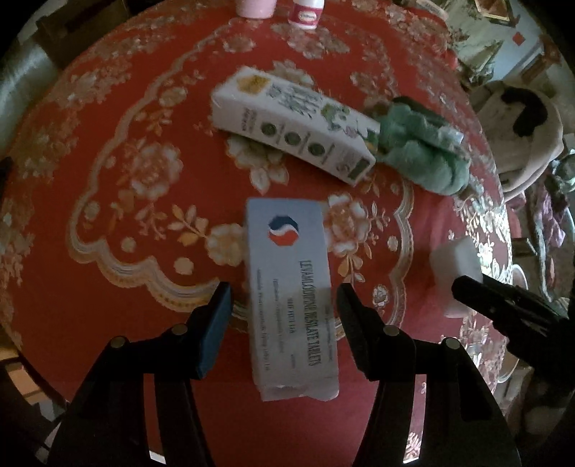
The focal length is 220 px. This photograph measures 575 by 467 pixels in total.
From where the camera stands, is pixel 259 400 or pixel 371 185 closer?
pixel 259 400

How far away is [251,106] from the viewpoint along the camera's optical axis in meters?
0.124

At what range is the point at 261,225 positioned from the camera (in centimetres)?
12.5

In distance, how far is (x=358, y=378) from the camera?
0.420ft

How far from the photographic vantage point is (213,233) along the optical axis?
137 mm

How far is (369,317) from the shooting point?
8.6cm

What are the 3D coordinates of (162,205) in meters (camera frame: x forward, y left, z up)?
(0.134, 0.083, 0.020)

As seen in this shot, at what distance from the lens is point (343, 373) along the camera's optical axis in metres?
0.128

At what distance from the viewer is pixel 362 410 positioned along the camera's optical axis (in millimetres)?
121

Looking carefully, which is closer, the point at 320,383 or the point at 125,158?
the point at 320,383

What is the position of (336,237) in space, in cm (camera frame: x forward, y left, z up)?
(15.2, -3.6, -0.1)

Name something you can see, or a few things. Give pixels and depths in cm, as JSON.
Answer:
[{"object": "red floral tablecloth", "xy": [143, 252], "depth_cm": 12.4}, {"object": "pale blue tablet box", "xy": [290, 287], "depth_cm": 11.7}, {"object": "white milk carton", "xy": [295, 121], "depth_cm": 12.6}]

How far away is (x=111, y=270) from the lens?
0.116m

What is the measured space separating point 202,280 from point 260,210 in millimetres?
56

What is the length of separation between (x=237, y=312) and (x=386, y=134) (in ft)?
0.563

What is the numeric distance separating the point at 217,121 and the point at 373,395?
0.776 ft

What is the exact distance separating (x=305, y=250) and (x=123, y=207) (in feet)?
0.431

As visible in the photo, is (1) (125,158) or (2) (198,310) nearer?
(2) (198,310)
